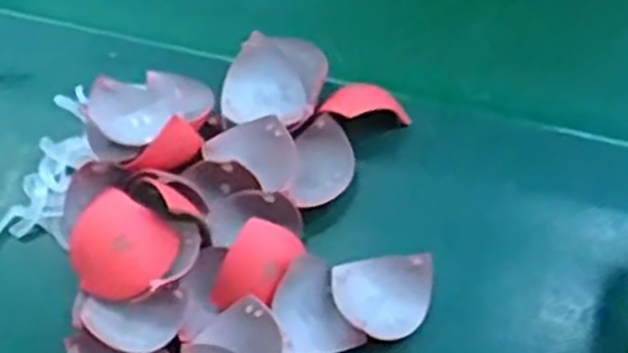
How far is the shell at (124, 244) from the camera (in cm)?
50.7
